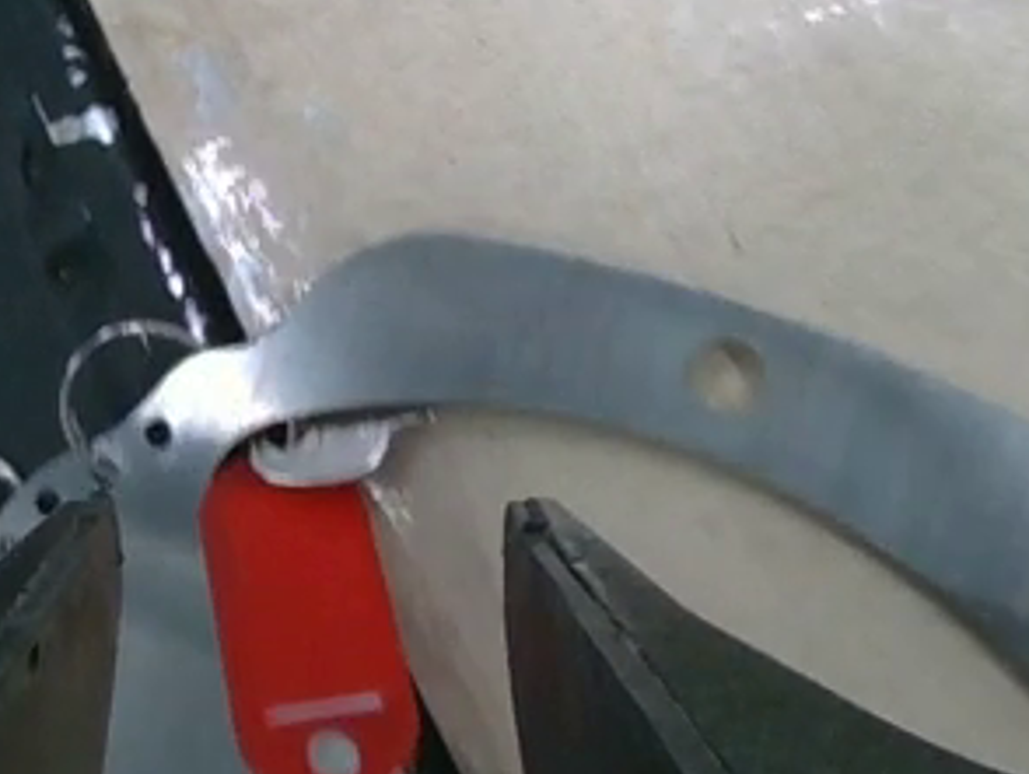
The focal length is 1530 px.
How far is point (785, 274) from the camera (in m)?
0.184
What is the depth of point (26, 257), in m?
0.226
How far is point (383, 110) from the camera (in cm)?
20.9
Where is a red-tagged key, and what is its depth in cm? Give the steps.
Location: (320, 691)
Edge pixels: (218, 649), (391, 606)
Size in pixels = sqrt((391 - 218)**2 + (649 - 606)**2) = 178 px
True size ~ 2.3 cm
Distance = focal length * true size / size in pixels = 1530 * 2.3 / 178 = 19.8 cm
